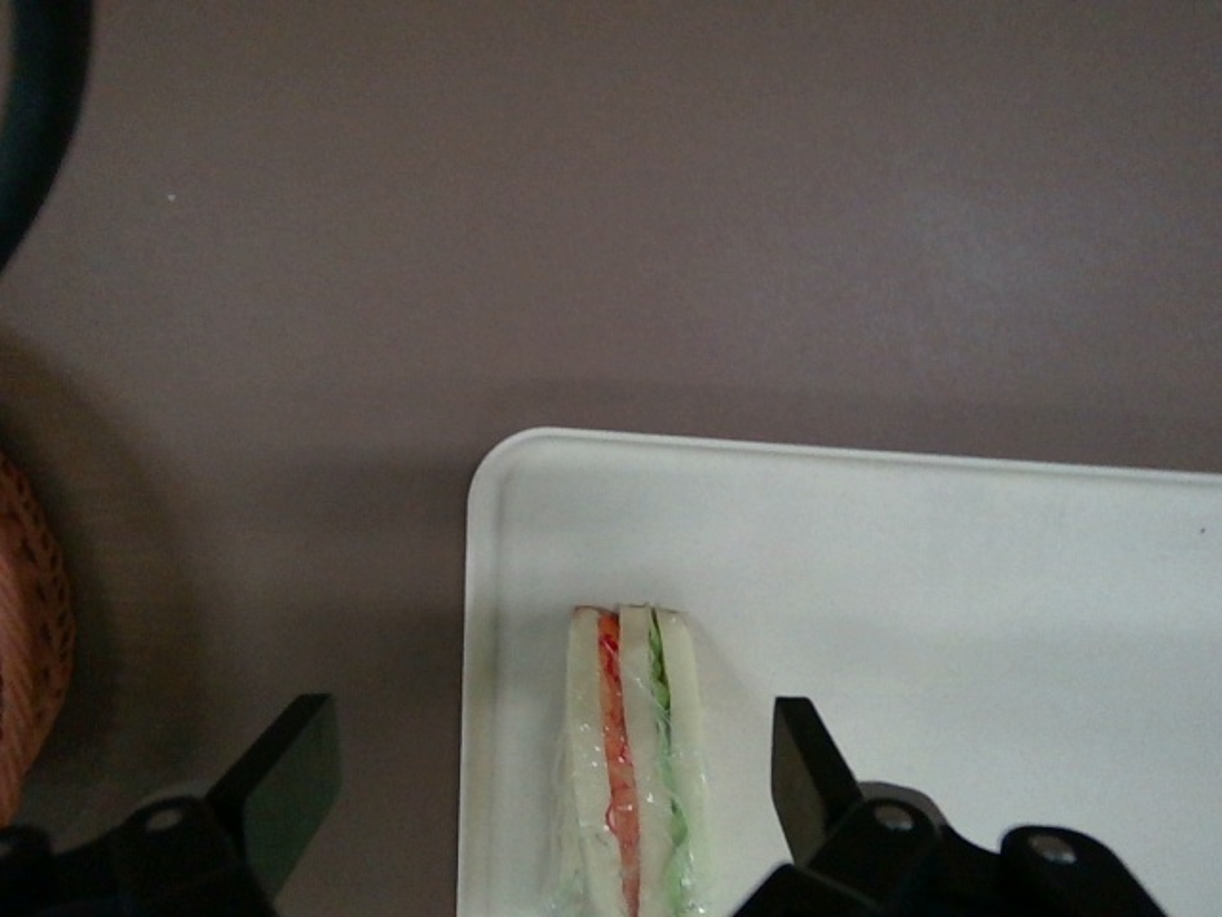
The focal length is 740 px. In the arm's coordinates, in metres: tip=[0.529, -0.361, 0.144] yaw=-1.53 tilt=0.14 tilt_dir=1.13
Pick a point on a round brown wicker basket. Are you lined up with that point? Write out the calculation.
Round brown wicker basket: pixel (35, 602)
Spot straight below the gripper: (627, 559)
Error right in the picture ~ -0.236 m
Error up in the picture ~ -0.012 m
Picture right, in the arm's axes = (cos(yaw), sin(yaw)) = (cos(-1.53), sin(-1.53)) = (0.041, -0.999)
Picture up, in the arm's axes = (-sin(yaw), cos(yaw)) = (0.999, 0.041)
Move = error right * picture right + error up * picture up = -0.236 * (0.041, -0.999) + (-0.012) * (0.999, 0.041) = (-0.022, 0.235) m
New position = tip + move = (0.529, -0.361) + (-0.022, 0.235) = (0.507, -0.126) m
Length of the move = sqrt((-0.022)**2 + 0.235**2) = 0.236 m
Lined up (within 0.02 m)? 0.236 >= 0.02, so no
